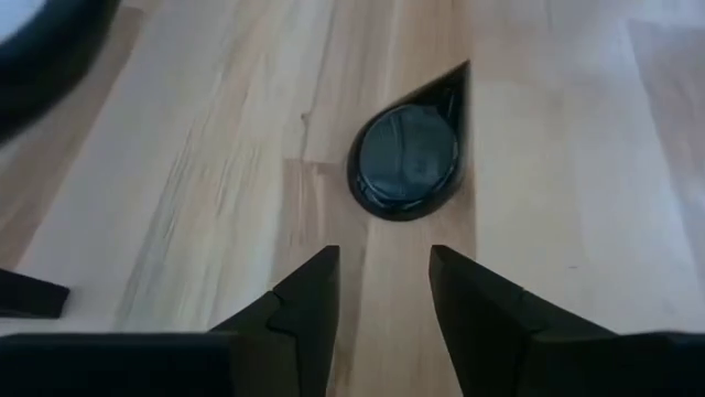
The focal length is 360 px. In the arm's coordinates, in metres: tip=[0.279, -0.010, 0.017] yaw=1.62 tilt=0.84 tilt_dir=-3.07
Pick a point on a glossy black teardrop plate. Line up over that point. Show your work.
Glossy black teardrop plate: at (408, 152)
Where the gripper would land: (383, 288)
Error right in the picture ≈ 0.011 m
Error up in the picture ≈ 0.052 m
Picture right, in the arm's axes = (cos(yaw), sin(yaw)) = (cos(1.62), sin(1.62)) = (-0.049, 0.999)
Picture up, in the arm's axes = (-sin(yaw), cos(yaw)) = (-0.999, -0.049)
Move = error right × picture right + error up × picture up = 0.011 × (-0.049, 0.999) + 0.052 × (-0.999, -0.049) = (-0.052, 0.008) m
Target = tip + move = (0.279, -0.010) + (-0.052, 0.008) = (0.227, -0.002) m
Length of the move = √((-0.052)² + 0.008²) = 0.053 m
Lined up before moving (within 0.02 m)? 0.053 ≥ 0.02, so no
